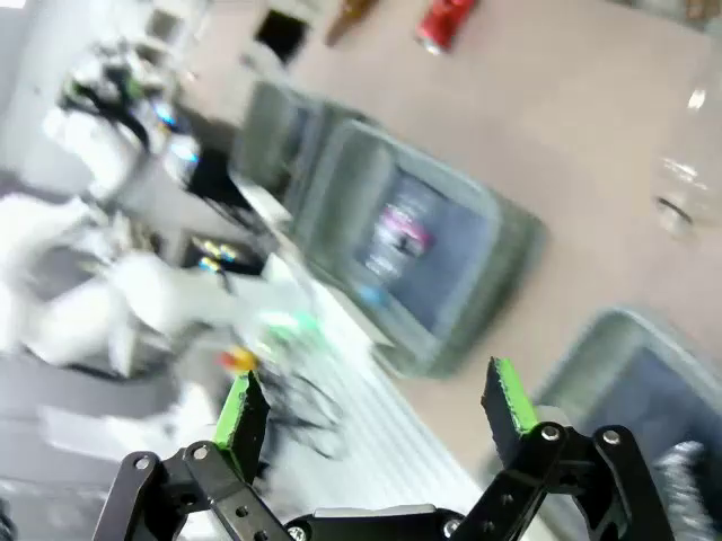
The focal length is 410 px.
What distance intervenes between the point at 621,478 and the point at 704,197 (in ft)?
1.192

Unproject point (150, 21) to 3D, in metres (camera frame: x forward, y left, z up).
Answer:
(4.003, 2.675, 3.251)

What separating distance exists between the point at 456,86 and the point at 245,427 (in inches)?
21.83

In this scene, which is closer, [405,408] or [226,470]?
[226,470]

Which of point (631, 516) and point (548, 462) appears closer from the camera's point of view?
point (631, 516)

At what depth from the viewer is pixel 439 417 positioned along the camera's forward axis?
496 mm

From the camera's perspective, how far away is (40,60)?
3.366 metres

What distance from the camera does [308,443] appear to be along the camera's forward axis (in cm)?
88.7

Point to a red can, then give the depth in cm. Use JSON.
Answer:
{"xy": [446, 20], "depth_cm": 52.0}

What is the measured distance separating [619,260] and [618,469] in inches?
13.54

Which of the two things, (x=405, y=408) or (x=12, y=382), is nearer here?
(x=405, y=408)

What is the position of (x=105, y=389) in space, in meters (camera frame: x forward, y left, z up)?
(2.797, 2.072, -0.901)

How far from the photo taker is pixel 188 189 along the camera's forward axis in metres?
1.669

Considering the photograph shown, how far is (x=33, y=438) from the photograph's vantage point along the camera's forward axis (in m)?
2.065

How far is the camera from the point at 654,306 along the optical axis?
326mm

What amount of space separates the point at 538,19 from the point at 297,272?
742 millimetres

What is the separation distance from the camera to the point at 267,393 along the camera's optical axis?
1.011 meters

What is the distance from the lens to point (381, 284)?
23.29 inches
